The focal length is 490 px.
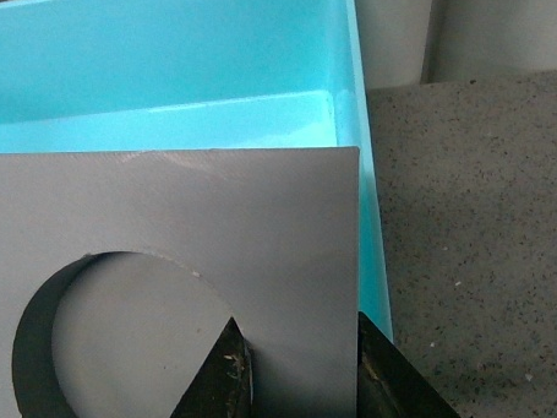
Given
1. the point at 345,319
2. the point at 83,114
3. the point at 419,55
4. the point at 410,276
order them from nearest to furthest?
the point at 345,319
the point at 410,276
the point at 419,55
the point at 83,114

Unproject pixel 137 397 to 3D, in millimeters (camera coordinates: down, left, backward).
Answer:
(39, 29, -98)

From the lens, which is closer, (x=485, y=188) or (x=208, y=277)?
(x=208, y=277)

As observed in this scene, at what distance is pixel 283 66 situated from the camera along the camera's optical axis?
316mm

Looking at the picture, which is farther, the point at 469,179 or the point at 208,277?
the point at 469,179

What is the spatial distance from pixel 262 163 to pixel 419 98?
270 millimetres

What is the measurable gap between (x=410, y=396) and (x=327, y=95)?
282 millimetres

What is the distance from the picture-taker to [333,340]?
84 millimetres

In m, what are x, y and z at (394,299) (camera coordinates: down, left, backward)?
(0.050, -0.064, -0.273)

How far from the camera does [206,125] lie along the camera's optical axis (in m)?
0.34

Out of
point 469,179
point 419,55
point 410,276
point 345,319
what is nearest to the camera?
point 345,319

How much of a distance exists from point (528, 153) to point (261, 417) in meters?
0.28

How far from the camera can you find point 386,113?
0.33 m

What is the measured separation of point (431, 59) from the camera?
33.8 centimetres

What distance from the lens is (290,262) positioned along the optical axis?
0.280ft

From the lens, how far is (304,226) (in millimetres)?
85

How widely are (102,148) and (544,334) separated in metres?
0.30

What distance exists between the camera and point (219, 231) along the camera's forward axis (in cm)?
8.6

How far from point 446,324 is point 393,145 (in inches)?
4.56

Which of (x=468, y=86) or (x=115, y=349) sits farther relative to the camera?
(x=468, y=86)

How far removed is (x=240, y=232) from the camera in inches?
3.39

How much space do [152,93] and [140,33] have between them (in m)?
0.05

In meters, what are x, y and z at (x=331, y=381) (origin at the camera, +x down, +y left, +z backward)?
(0.030, -0.009, -0.084)
